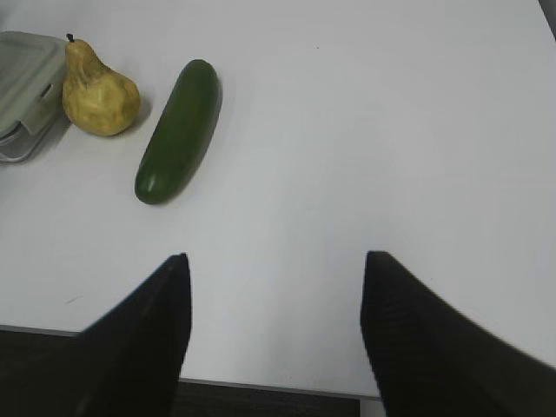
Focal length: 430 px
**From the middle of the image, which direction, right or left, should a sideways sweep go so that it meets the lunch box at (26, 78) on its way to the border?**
left

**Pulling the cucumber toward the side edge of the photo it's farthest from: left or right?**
right

